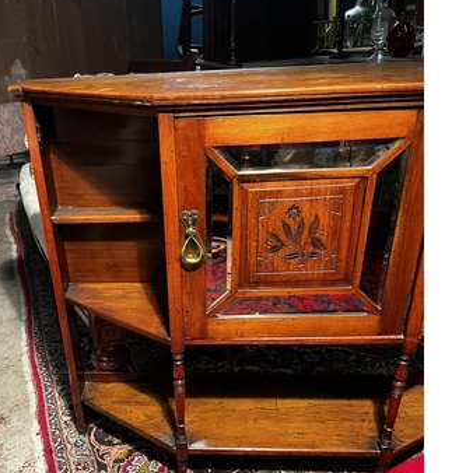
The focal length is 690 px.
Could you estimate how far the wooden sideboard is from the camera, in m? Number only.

1.58

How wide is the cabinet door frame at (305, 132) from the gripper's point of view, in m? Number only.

0.51

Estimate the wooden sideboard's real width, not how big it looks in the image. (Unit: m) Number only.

1.16

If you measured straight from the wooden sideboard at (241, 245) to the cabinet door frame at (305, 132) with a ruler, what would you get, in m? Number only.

0.29

